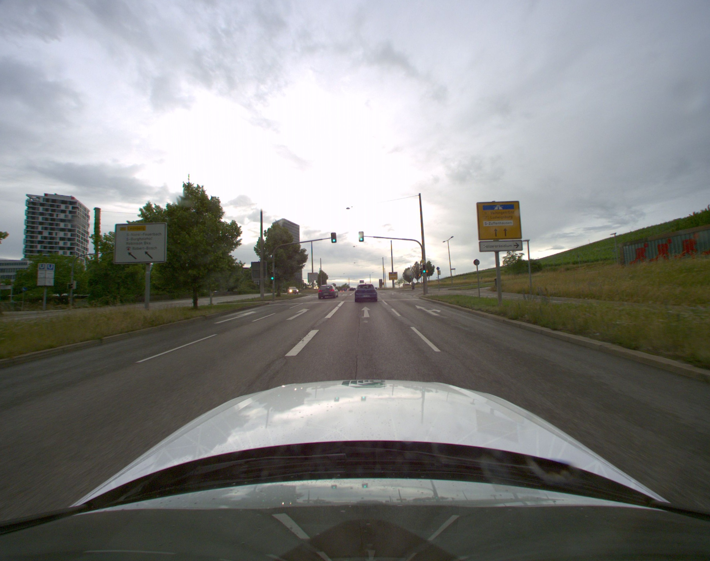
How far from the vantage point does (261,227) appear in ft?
105

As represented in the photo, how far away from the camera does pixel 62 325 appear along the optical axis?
8.02m

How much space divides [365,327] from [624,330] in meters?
6.35

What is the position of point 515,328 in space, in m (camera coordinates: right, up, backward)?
(4.76, -1.49, -8.14)

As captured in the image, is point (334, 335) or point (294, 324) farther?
point (294, 324)

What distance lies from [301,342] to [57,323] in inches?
339

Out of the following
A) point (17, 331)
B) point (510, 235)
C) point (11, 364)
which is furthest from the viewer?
point (510, 235)

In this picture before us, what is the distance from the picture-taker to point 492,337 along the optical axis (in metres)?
6.84

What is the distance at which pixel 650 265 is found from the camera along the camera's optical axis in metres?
16.4

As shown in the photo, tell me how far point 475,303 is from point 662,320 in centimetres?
803

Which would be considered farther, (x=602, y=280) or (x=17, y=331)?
(x=602, y=280)

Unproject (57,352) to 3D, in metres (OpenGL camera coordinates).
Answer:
(-8.02, -1.93, -7.04)

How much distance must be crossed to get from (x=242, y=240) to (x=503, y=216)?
630 inches

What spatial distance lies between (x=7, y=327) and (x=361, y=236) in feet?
75.0

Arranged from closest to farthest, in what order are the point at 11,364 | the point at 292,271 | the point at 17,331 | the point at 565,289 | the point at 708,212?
1. the point at 11,364
2. the point at 17,331
3. the point at 565,289
4. the point at 292,271
5. the point at 708,212

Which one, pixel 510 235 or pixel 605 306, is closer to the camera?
pixel 605 306

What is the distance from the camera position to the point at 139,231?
39.2 feet

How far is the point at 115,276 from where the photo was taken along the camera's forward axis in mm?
33520

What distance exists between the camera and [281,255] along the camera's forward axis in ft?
108

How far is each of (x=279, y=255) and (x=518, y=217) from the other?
2682 cm

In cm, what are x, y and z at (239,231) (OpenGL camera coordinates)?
(-817, 316, -1798)

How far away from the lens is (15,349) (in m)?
6.69

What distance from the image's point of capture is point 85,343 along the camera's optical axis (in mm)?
7797
